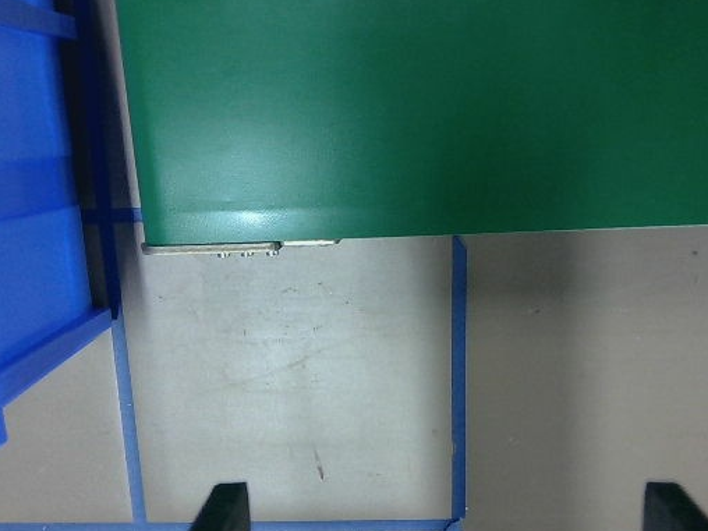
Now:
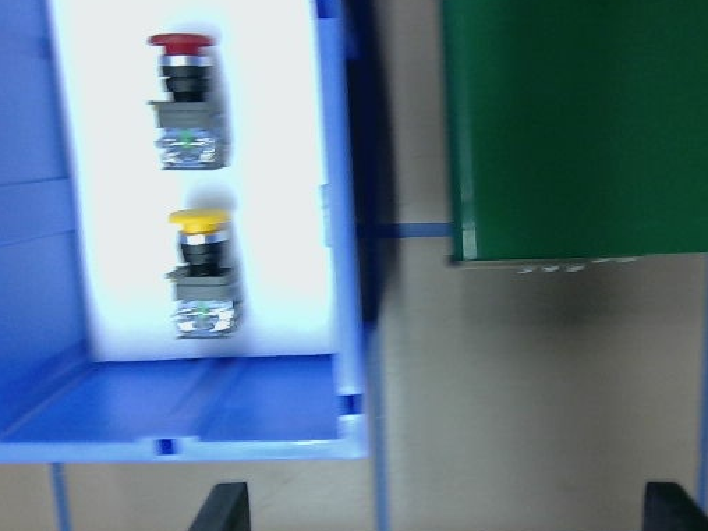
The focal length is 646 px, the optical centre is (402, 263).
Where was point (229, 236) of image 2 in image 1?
out of view
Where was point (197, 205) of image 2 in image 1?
out of view
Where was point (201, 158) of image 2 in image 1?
out of view
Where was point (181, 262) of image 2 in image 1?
out of view
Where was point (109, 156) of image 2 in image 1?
out of view
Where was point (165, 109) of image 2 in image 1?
out of view
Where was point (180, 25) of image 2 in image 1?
out of view
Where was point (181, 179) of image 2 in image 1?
out of view
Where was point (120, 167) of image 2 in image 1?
out of view
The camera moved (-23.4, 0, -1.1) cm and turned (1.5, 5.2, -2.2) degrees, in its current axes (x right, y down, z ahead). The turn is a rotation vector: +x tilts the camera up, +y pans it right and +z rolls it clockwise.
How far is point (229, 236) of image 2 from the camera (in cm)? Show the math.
Same point in image 1: out of view, so can't triangulate
Depth ≈ 40.9 cm
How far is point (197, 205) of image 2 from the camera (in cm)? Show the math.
Same point in image 1: out of view, so can't triangulate
Depth ≈ 40.9 cm
